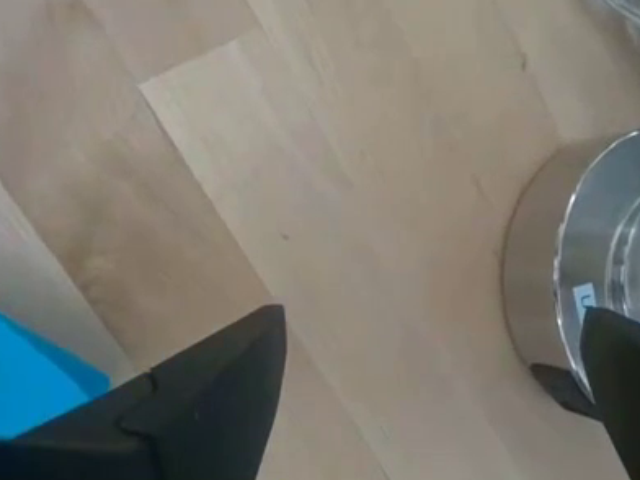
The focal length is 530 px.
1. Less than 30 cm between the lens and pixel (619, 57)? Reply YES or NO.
YES
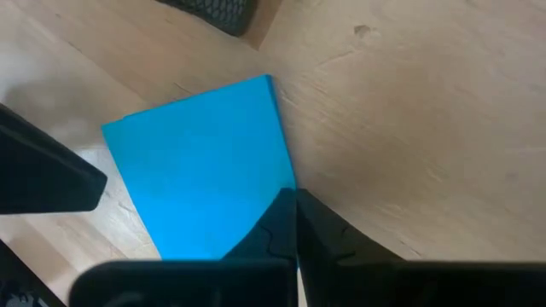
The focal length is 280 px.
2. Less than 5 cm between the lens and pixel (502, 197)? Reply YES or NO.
NO
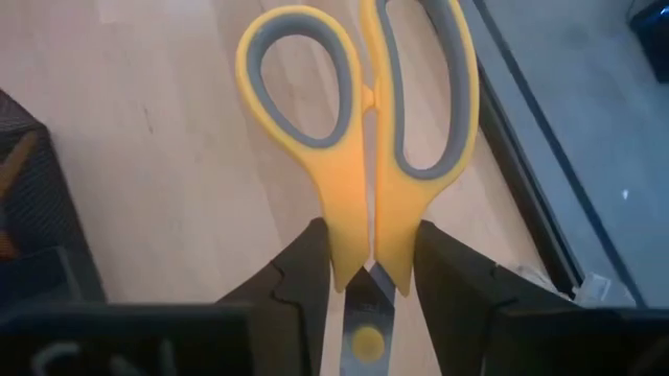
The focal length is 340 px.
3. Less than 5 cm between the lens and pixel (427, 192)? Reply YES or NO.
NO
